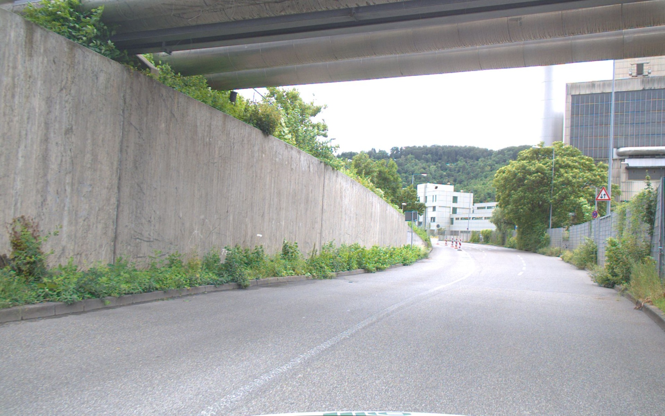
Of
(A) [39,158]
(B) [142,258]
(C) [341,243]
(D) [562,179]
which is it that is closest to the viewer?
(A) [39,158]

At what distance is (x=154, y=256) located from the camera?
38.7ft

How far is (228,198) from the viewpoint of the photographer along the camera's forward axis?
46.7 ft

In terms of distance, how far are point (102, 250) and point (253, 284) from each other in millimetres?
3355

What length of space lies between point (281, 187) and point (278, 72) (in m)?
3.50

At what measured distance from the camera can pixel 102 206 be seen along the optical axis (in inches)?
410

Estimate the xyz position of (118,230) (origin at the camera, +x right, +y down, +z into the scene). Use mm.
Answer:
(-4256, 482, 10847)

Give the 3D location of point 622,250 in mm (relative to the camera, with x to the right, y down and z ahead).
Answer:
(9221, 1422, 18098)

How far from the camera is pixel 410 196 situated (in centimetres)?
7544

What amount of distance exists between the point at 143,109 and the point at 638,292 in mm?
11537

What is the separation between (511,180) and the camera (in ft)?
220

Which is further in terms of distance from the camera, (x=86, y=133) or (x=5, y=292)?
(x=86, y=133)

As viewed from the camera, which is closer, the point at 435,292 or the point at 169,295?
the point at 169,295

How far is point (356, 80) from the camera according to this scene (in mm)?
14138

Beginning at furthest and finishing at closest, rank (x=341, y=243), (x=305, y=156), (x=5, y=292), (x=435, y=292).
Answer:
(x=341, y=243)
(x=305, y=156)
(x=435, y=292)
(x=5, y=292)

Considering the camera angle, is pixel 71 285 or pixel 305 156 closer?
pixel 71 285

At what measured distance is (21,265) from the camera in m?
8.21

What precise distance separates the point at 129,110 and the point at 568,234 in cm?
4907

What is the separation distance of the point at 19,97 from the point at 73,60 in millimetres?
1303

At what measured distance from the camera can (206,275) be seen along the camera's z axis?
11.7 metres

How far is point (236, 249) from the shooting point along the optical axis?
14.6 meters

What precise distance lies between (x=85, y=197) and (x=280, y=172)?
7.36 metres

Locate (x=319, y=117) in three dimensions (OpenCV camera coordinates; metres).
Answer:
(-1.21, -5.54, 37.16)
